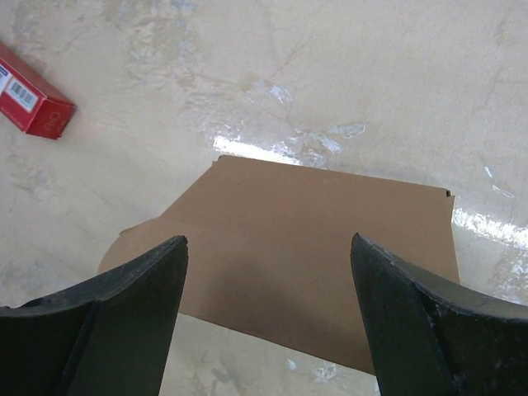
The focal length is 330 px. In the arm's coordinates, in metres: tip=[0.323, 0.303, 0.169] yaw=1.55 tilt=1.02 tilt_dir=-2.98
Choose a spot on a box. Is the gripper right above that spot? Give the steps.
Box: at (270, 227)
Going straight down, the gripper lands at: (289, 242)
Offset right in the picture: about -0.014 m
Offset up in the picture: about 0.009 m
Picture right, in the arm's axes = (cos(yaw), sin(yaw)) = (cos(1.55), sin(1.55)) = (0.021, 1.000)
Picture up, in the arm's axes = (-sin(yaw), cos(yaw)) = (-1.000, 0.021)
Move = offset right * picture right + offset up * picture up = -0.014 * (0.021, 1.000) + 0.009 * (-1.000, 0.021) = (-0.009, -0.014) m
Target = tip + move = (0.323, 0.303) + (-0.009, -0.014) = (0.314, 0.289) m
Length of the move = sqrt((-0.009)^2 + (-0.014)^2) = 0.017 m
Lined up (within 0.02 m)? 0.017 < 0.02, so yes
